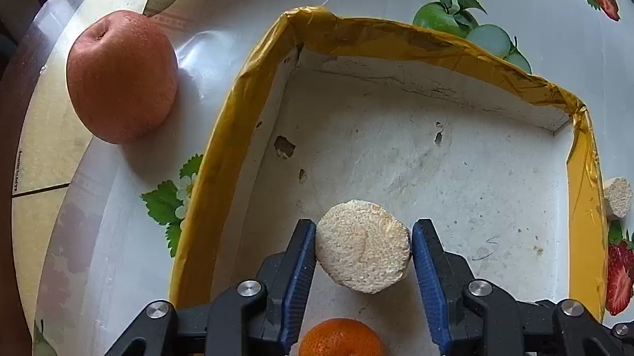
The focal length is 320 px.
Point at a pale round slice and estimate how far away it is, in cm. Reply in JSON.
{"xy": [363, 246], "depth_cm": 11.8}
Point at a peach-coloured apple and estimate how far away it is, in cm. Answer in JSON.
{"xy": [121, 65], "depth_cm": 11.5}
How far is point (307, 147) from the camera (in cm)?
16.1
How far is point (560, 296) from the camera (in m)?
0.144
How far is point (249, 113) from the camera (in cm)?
12.8
